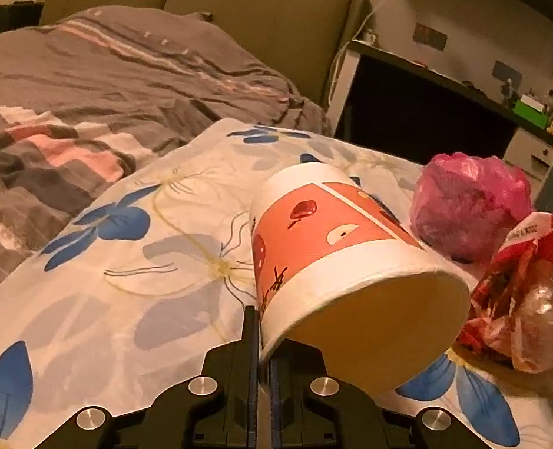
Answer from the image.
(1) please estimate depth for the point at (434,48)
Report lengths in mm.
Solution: Somewhere near 1536 millimeters.
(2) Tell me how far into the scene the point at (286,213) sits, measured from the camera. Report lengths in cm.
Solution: Close to 13.4 centimeters.
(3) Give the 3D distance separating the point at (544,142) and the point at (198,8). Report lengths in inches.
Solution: Around 62.9 inches, point to point.
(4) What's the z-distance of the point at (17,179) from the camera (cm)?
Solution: 39.0 centimeters from the camera.
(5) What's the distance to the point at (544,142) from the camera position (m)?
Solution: Around 1.095 meters.
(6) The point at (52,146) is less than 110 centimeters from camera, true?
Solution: yes
